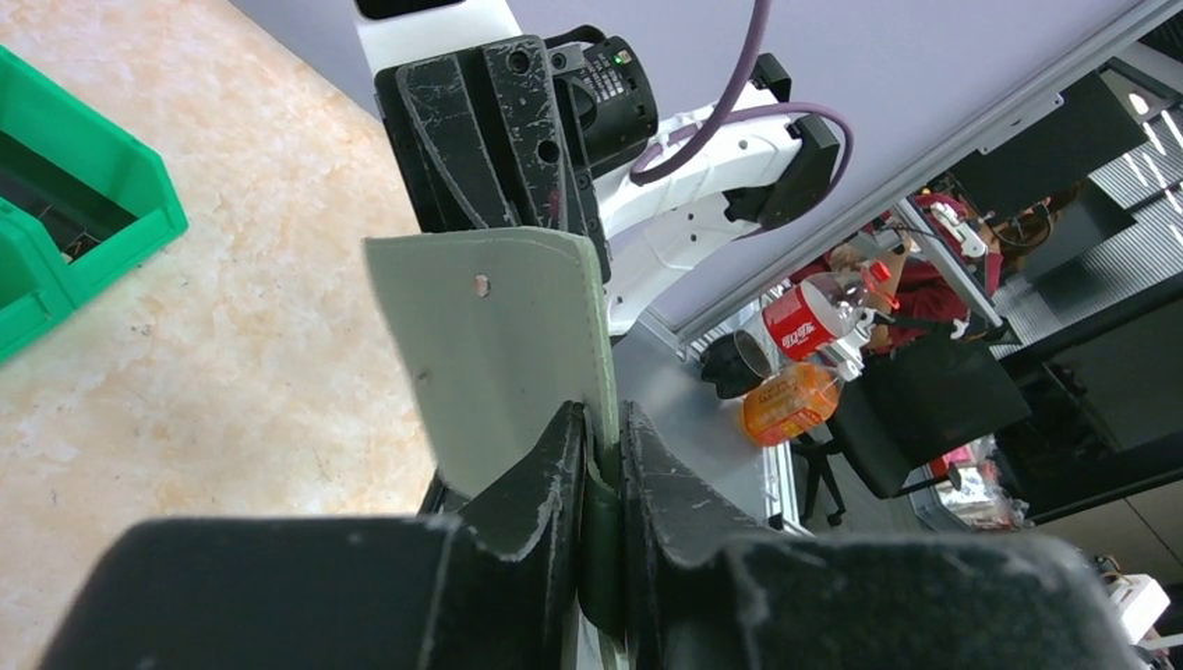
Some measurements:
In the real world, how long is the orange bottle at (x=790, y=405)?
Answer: approx. 0.172 m
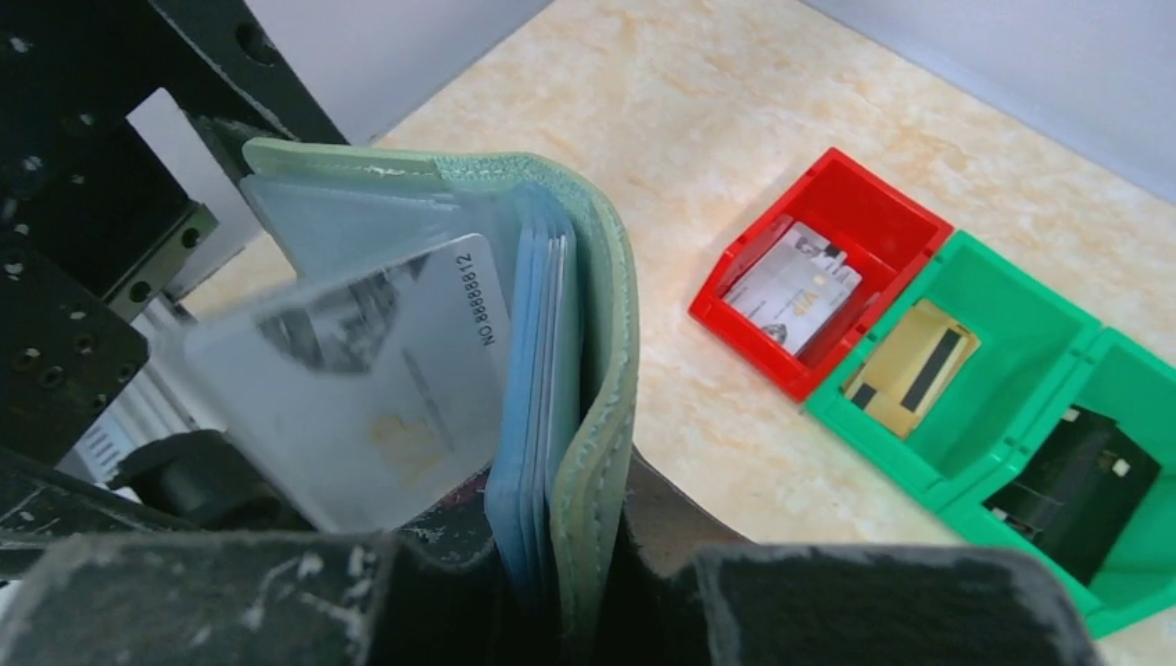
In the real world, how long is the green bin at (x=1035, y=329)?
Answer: approx. 0.182 m
